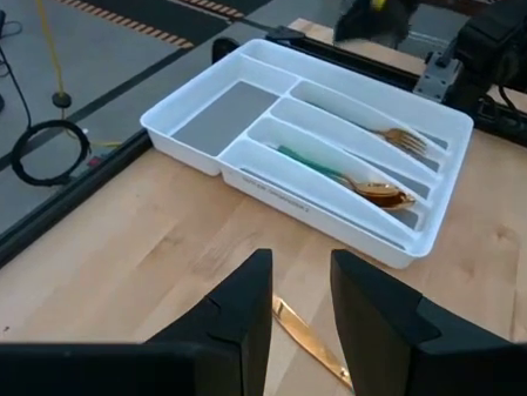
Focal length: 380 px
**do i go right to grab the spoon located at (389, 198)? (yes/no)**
yes

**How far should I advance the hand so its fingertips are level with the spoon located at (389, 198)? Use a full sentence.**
The gripper's remaining advance to be level with the spoon located at (389, 198) is 350 mm.

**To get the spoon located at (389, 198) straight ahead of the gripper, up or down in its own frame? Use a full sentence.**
For pointing at the spoon located at (389, 198), the required vertical shift in the end effector's frame is down.

